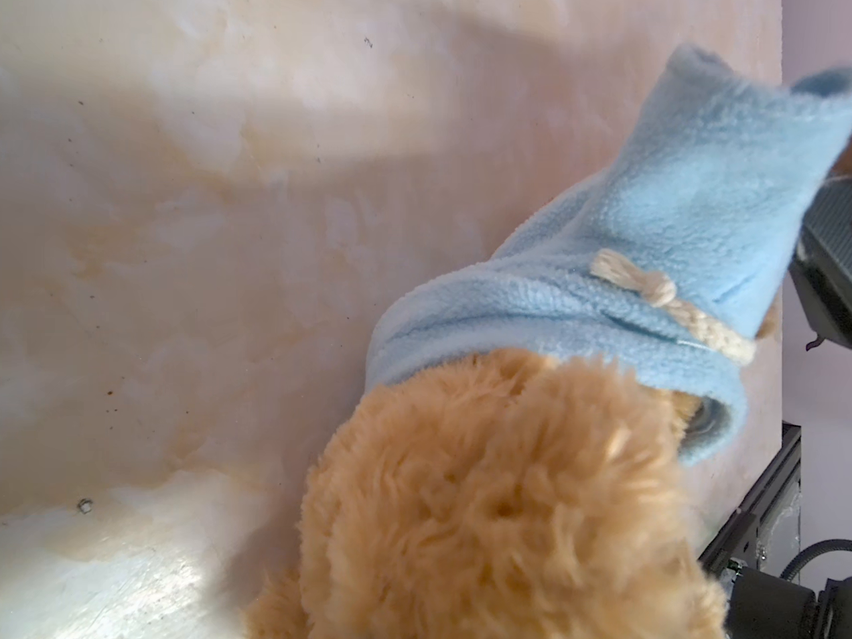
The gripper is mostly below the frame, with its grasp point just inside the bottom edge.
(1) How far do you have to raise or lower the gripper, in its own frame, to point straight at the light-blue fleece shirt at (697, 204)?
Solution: Up by 70 millimeters.
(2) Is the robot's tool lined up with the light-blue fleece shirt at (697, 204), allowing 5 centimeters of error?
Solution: Nope.
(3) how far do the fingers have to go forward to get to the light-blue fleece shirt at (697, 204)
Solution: About 43 millimeters.
